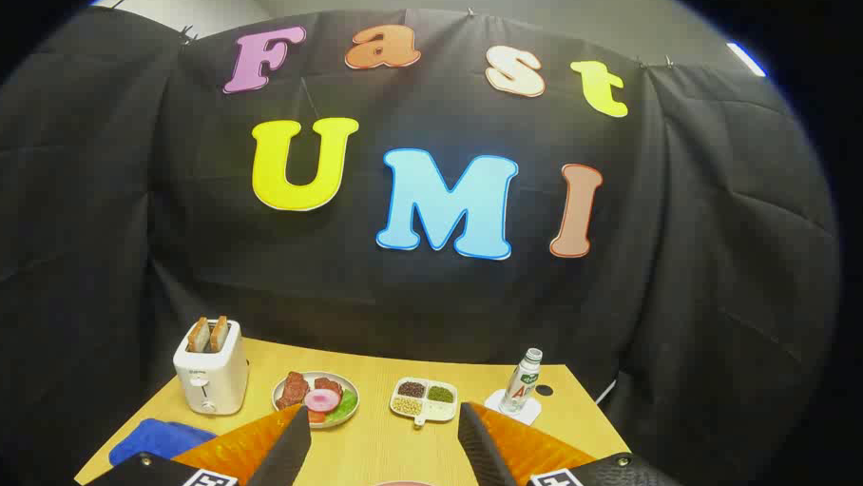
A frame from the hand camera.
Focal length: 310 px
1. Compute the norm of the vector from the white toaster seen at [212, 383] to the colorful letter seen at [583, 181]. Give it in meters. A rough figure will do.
I'd say 1.10 meters.
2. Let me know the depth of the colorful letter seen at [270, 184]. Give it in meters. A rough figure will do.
0.77 meters.
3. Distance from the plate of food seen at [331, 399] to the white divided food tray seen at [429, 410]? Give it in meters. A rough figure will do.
About 0.23 meters, straight-line.
